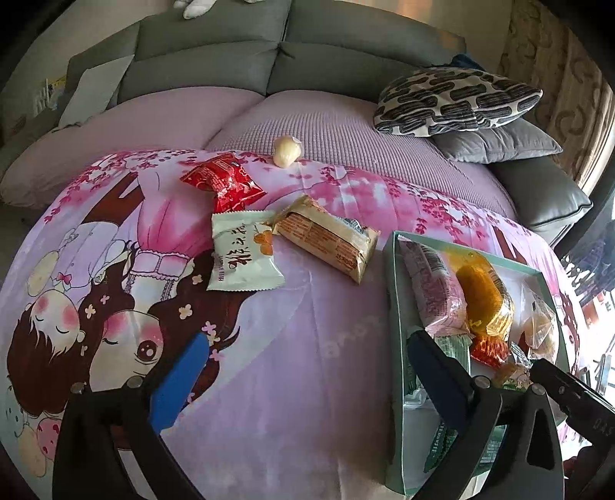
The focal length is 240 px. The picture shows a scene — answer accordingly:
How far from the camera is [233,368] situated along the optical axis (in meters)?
0.15

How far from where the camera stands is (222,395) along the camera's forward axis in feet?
0.47

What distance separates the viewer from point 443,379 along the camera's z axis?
0.07 metres

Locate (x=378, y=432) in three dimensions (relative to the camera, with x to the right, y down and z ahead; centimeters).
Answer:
(5.3, 12.4, 13.7)

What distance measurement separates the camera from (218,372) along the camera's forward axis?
15.1cm

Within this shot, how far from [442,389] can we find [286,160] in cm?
32.0

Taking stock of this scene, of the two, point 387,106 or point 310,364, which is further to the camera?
point 387,106

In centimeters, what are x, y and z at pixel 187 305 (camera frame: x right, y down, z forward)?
(-9.9, 3.4, 17.7)

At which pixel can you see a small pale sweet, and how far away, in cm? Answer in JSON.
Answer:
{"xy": [286, 151], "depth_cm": 30.6}

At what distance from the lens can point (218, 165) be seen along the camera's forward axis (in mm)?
227

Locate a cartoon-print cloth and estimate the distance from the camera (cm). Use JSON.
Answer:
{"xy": [269, 365], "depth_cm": 16.1}

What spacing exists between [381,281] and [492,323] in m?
0.11

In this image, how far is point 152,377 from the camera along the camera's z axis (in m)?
0.07

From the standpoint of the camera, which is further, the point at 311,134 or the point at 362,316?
the point at 311,134

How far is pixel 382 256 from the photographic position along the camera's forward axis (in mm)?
235

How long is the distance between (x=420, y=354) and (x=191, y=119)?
0.65 m

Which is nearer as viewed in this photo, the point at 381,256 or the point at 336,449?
the point at 336,449

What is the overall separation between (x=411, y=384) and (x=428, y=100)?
1.716 feet

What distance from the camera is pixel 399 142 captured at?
1.355 ft
